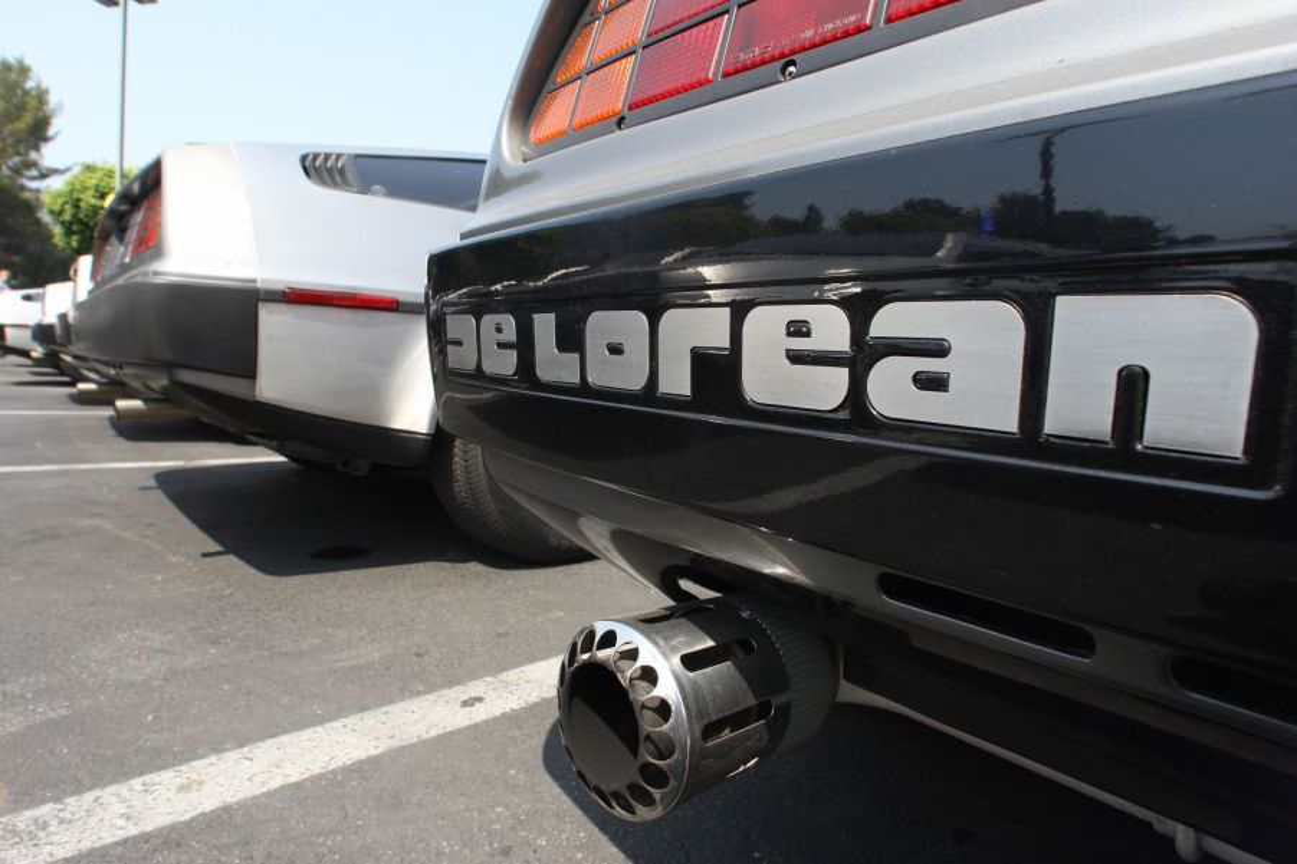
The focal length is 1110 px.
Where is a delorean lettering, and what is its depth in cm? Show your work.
Location: (928, 362)
Opposite edges: (450, 345), (1250, 374)
Size in the image = √((1250 − 450)² + (374 − 345)²) = 801 px
Physical size ≈ 34.5 cm
Distance = focal length × physical size ÷ size in the image = 1110 × 34.5 ÷ 801 = 47.8 cm
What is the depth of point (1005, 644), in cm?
49.1
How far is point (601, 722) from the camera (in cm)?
61.3
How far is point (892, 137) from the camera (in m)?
0.51
